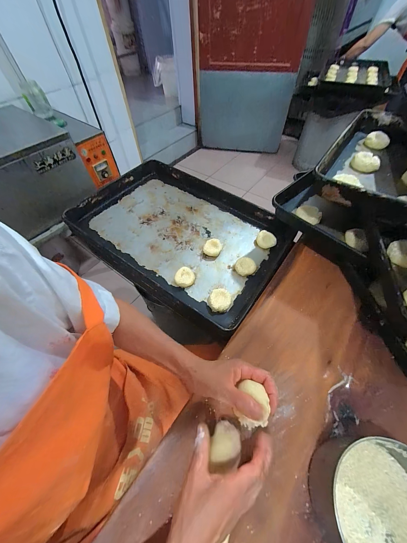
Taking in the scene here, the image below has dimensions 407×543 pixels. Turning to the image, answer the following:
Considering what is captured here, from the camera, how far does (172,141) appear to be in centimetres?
217.2

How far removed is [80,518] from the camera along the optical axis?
302mm

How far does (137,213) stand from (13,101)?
89.9 cm

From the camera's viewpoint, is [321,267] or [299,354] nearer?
[299,354]

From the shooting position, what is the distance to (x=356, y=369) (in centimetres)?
36.1

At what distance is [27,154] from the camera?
680 millimetres

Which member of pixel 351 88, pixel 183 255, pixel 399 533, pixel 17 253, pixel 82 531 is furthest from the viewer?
pixel 351 88

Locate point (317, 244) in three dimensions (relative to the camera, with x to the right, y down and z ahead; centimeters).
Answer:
(28.4, -6.7, 51.3)

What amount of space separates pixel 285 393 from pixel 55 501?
0.318 meters

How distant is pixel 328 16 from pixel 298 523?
2.919 m

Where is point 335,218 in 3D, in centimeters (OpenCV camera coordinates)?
(31.3, -12.7, 48.9)

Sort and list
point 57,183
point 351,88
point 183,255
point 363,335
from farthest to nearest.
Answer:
point 351,88 → point 57,183 → point 183,255 → point 363,335

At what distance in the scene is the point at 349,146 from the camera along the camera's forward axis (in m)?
0.560

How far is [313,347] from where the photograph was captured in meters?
0.382

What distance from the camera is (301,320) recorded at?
413 mm

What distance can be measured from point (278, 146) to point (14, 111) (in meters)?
2.308

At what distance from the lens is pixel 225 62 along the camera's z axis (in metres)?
1.724

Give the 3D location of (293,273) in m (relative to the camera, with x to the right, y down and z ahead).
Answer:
(0.207, 0.005, 0.475)

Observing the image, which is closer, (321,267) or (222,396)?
(222,396)

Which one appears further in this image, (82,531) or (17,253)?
(82,531)

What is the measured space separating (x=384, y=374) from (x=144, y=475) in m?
0.417

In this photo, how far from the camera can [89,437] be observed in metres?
0.259

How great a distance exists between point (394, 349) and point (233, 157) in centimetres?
231.5
